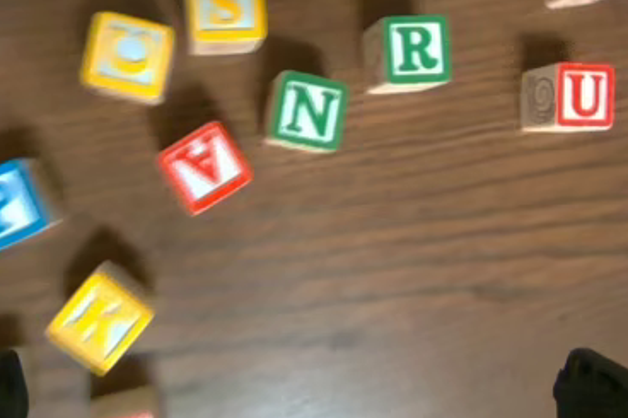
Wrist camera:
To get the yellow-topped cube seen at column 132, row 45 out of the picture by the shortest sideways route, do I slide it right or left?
left
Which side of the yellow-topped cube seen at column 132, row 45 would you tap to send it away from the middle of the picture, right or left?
right
